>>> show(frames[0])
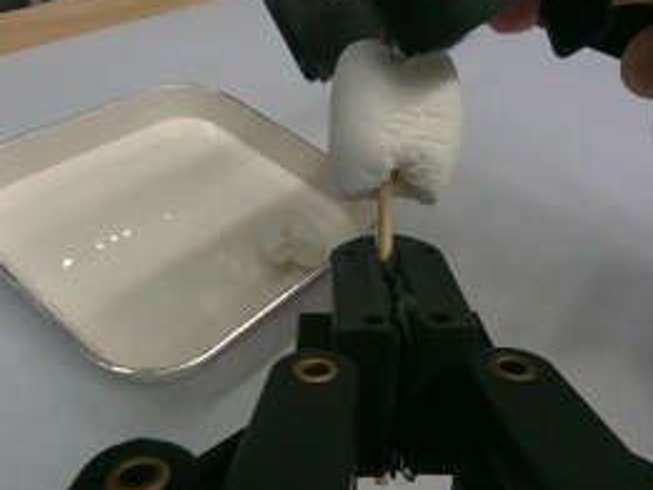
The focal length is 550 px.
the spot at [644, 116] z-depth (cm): 40.3
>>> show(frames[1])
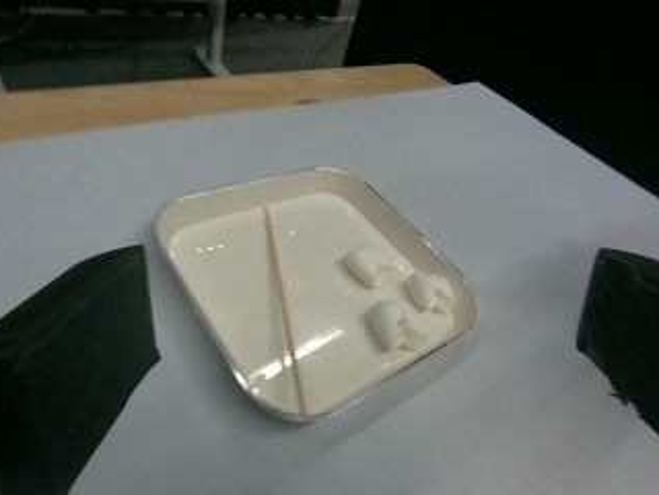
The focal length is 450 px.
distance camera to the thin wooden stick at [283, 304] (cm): 24.4
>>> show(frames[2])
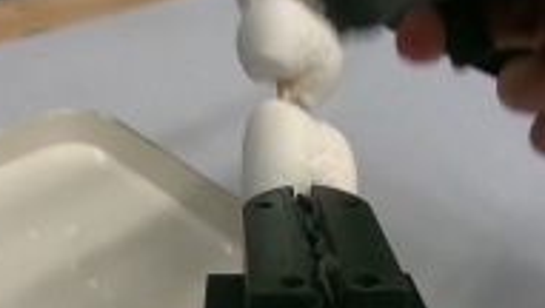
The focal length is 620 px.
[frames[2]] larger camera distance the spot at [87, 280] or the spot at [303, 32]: spot at [87, 280]
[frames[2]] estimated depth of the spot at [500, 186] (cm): 40.5
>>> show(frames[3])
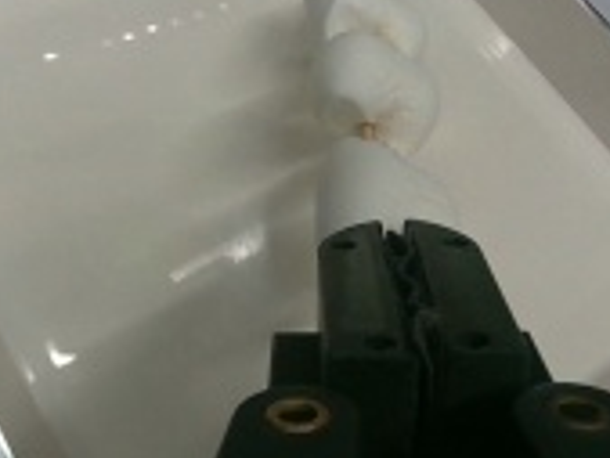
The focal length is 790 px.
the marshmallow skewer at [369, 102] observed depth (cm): 13.2
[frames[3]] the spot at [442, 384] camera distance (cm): 7.7
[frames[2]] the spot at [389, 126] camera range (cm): 43.9
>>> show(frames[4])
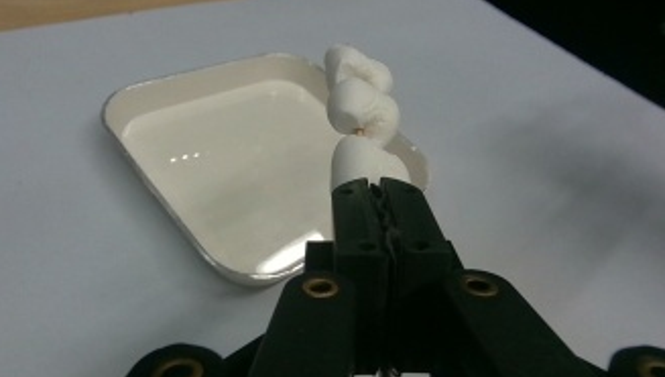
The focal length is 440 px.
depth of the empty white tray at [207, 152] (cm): 25.9
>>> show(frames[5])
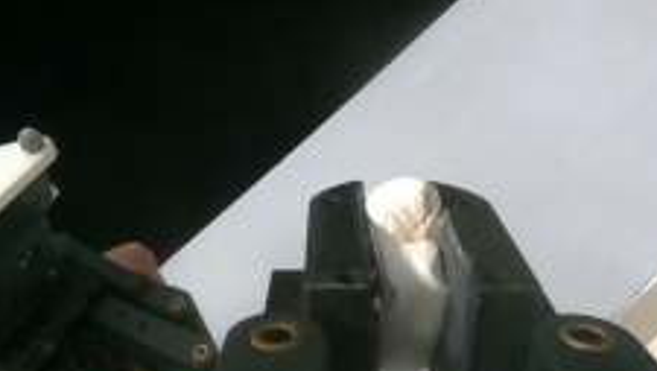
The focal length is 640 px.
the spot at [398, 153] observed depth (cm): 43.7
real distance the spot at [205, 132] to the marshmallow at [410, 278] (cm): 108.8
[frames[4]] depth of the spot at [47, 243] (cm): 19.8
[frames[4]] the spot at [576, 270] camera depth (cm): 26.8
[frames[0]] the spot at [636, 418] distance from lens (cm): 21.5
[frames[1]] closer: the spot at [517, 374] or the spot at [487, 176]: spot at [517, 374]
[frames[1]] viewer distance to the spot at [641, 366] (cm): 7.1
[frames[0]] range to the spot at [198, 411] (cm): 19.1
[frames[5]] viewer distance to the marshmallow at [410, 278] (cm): 9.3
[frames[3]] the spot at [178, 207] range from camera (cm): 15.3
